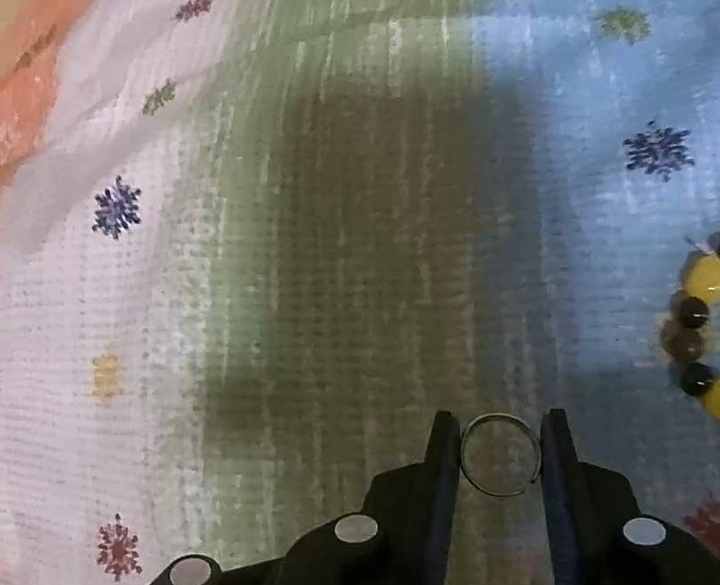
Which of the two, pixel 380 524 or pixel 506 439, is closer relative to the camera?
pixel 380 524

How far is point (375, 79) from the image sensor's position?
18.0 centimetres

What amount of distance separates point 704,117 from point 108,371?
0.218m

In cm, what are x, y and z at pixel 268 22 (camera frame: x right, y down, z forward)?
(-4.4, -11.2, 20.9)

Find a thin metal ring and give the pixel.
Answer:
[500, 455]

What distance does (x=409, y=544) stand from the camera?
7.6cm

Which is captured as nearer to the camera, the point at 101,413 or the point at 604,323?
the point at 604,323

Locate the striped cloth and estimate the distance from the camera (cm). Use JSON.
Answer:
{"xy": [330, 87], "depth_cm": 18.3}

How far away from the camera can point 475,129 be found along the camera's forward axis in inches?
6.53

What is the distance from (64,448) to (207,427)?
0.220ft

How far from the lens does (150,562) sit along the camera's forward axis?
151 millimetres

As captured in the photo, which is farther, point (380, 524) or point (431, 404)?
point (431, 404)

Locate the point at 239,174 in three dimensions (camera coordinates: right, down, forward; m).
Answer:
(-0.042, -0.039, 0.180)

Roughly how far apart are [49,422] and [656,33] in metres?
0.264

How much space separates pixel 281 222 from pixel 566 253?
8.8 cm

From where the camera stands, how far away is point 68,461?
171mm

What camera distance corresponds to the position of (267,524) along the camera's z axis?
0.145m

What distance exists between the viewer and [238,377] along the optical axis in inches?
6.29

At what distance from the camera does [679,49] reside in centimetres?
15.4
